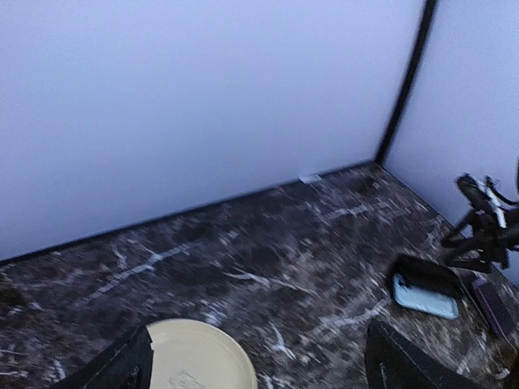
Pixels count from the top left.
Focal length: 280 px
In the tool frame, the tan plate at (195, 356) is offset from the fingertips by 87 millimetres left, 273 millimetres down and 168 millimetres forward.
